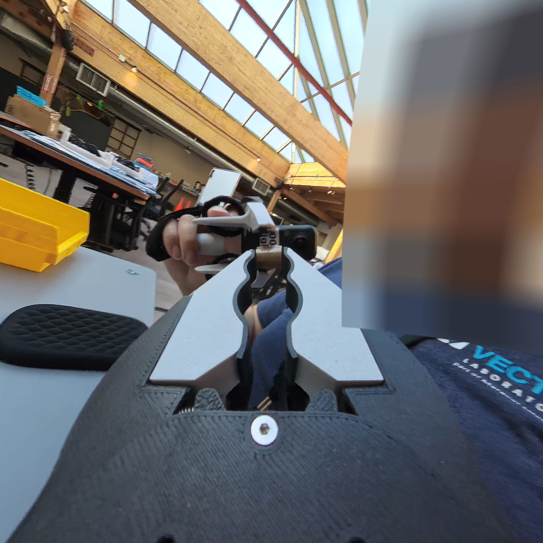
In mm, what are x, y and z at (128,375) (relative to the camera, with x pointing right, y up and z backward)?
(-41, -30, -65)

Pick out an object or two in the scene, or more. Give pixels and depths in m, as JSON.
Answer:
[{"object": "yellow bin", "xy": [38, 232], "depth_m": 0.414}, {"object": "grey table", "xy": [73, 282], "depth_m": 0.470}]

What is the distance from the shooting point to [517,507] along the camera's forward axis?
0.430 feet

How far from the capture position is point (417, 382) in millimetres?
63

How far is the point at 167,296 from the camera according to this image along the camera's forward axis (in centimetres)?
218.0

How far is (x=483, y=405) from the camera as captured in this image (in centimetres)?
16.1

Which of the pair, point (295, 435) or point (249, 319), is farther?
point (249, 319)

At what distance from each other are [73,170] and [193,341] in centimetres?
186.4

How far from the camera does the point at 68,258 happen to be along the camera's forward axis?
0.545 m

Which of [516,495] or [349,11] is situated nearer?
[516,495]

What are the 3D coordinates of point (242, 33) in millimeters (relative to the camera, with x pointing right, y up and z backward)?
(-626, 5086, -4869)

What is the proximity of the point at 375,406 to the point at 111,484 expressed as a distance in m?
0.059

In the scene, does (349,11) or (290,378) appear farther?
(349,11)

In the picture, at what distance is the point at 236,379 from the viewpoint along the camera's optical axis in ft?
0.242

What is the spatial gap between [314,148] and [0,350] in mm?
5405

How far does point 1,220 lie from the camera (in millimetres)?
390

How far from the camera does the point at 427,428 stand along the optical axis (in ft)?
0.176

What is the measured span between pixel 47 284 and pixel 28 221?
114mm
